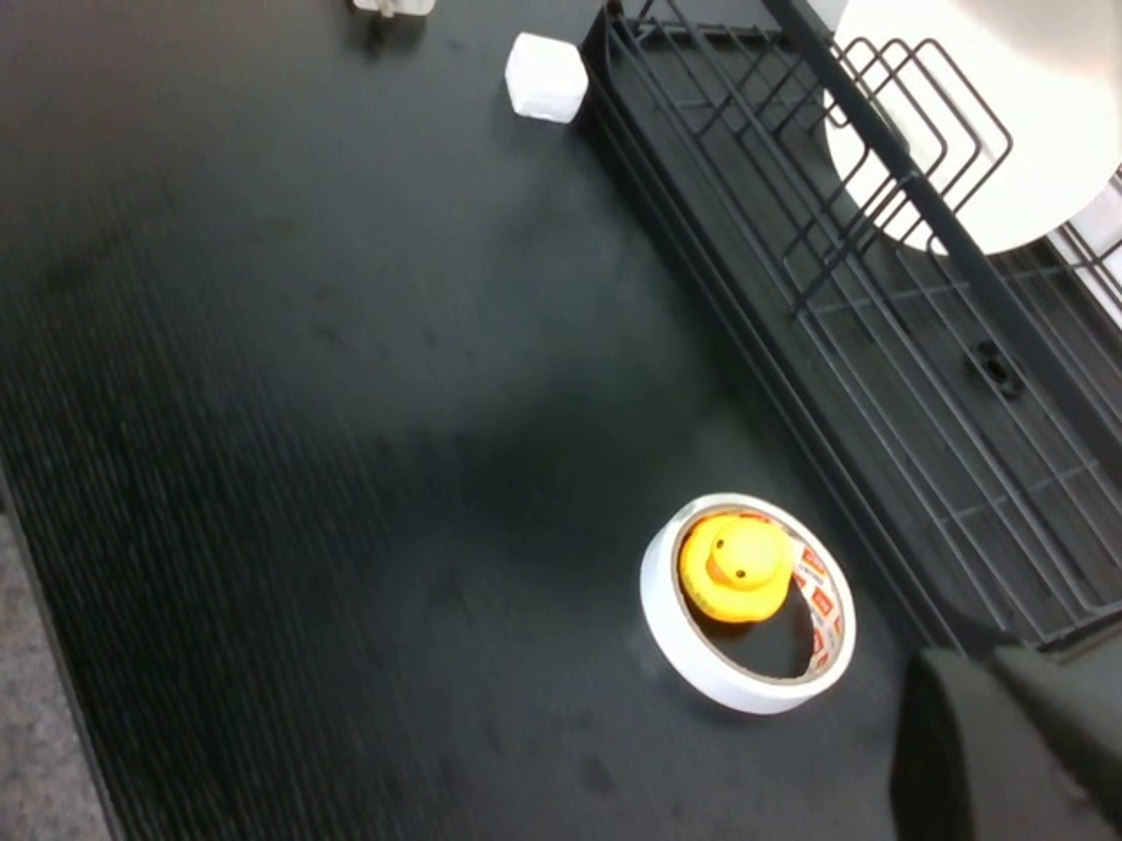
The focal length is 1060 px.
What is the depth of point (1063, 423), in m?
0.613
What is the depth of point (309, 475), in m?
0.412
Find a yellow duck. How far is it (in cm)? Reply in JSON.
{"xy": [737, 565], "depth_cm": 43.4}
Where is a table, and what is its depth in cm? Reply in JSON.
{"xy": [318, 440], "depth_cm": 42.1}
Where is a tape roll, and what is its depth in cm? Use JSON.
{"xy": [695, 659], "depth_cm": 42.9}
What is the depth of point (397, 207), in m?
0.505
